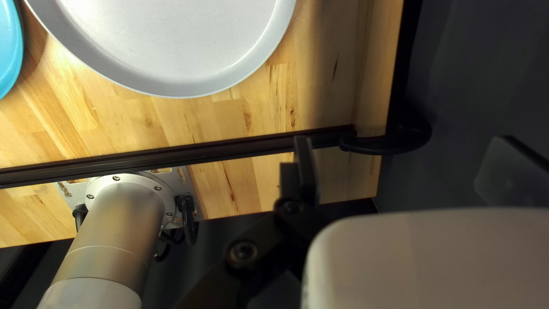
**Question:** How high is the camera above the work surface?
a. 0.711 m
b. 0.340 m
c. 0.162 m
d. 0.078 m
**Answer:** b.

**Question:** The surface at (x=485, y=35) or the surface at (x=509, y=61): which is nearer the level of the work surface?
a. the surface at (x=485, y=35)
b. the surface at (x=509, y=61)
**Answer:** a.

